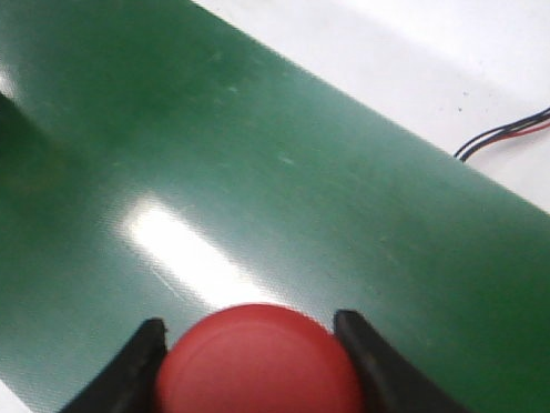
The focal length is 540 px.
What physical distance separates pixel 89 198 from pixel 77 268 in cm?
2.5

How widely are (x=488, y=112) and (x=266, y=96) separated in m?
0.122

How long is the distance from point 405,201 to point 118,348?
0.345 ft

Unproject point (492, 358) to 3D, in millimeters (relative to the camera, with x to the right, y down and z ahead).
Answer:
(64, 44, 165)

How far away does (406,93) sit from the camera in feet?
0.887

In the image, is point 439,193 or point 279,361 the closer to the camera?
point 279,361

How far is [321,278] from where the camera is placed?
17.6 centimetres

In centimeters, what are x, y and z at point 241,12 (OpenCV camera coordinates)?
(-1.8, -10.3, 29.2)

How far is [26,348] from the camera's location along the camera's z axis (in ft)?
0.587

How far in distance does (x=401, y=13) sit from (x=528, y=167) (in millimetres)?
99

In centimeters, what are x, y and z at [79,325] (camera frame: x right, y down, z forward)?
(-6.5, 4.0, 18.0)

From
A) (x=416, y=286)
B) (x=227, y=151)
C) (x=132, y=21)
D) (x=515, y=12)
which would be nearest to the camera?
(x=416, y=286)

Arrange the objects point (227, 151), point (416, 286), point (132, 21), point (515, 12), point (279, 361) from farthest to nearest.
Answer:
point (515, 12) > point (132, 21) > point (227, 151) > point (416, 286) > point (279, 361)

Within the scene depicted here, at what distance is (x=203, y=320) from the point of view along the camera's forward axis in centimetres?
9.9

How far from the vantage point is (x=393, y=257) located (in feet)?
0.579

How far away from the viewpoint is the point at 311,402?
8.9 centimetres

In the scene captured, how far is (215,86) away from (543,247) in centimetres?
12.2

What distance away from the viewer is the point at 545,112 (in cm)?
25.3

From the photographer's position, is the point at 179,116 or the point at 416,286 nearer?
the point at 416,286

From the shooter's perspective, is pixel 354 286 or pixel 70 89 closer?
pixel 354 286

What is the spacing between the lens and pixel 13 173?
0.652 ft

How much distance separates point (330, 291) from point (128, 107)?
10.1 centimetres

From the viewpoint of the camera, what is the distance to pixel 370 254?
0.177 metres
